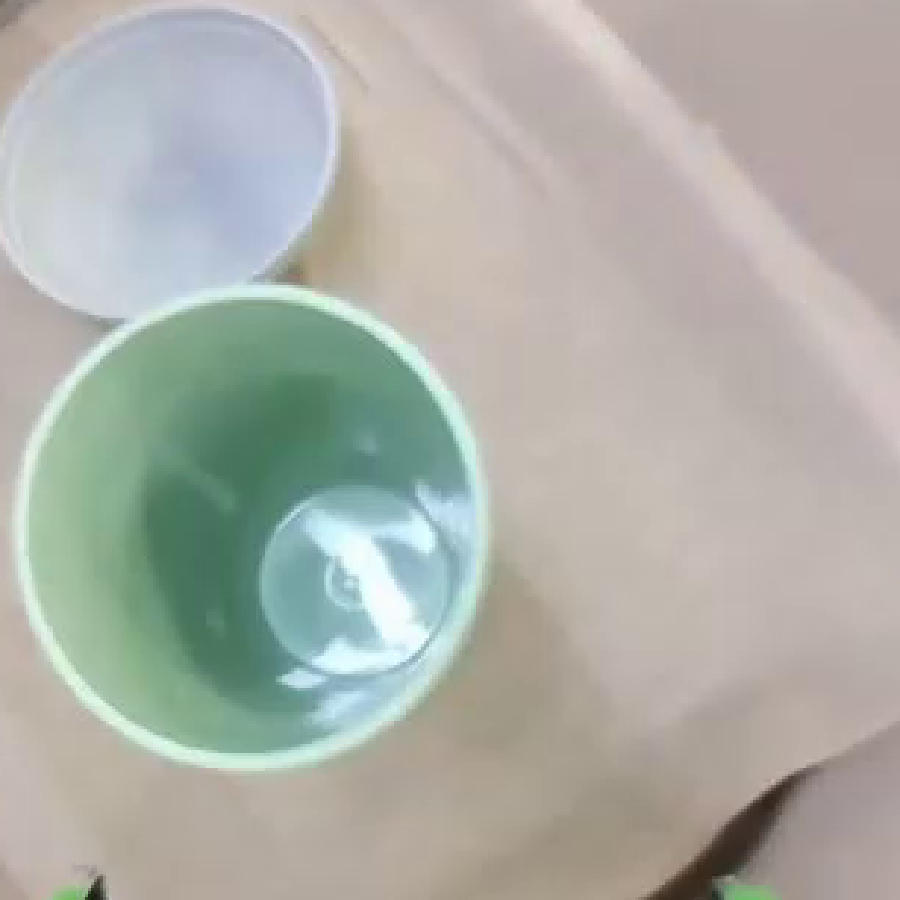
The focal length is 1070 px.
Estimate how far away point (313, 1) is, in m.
0.353
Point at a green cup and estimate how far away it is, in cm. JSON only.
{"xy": [251, 530], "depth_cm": 32.1}
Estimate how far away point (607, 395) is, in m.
0.338
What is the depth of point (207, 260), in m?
0.329
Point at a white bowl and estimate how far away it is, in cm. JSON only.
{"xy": [163, 154], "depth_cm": 32.8}
